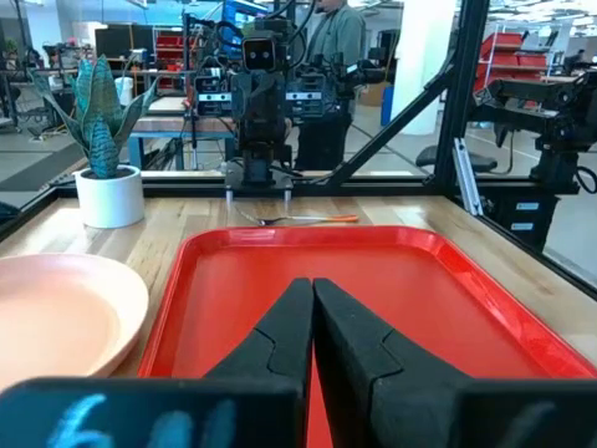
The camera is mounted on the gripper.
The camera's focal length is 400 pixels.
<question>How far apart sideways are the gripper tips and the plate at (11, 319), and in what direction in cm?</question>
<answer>Best guess: 27.7 cm left.</answer>
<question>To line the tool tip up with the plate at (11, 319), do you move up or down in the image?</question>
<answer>Move down in the image.</answer>
